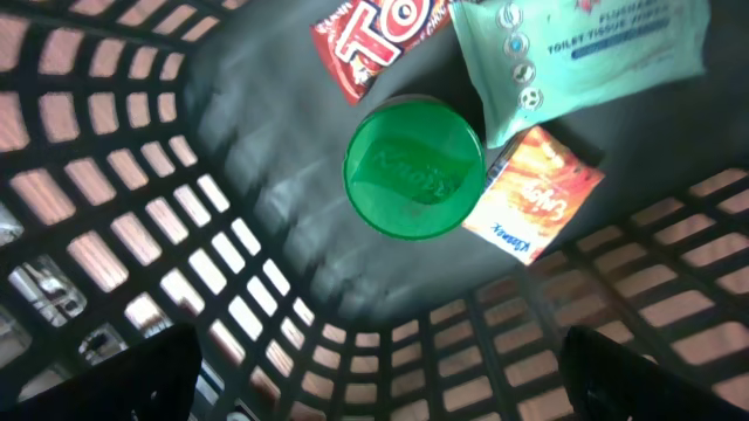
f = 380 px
In this image, is the mint-green soft pack less than 0.3 m from the tips of the fingers?
A. No
B. Yes
B. Yes

wrist cam: the red snack bar at x=372, y=29 above or below the jaws' center line, how far
A. down: 0.07 m
B. up: 0.07 m
B. up: 0.07 m

I need the approach-axis distance from the fingertips to the red snack bar at x=372, y=29.
A. 0.17 m
B. 0.11 m
A. 0.17 m

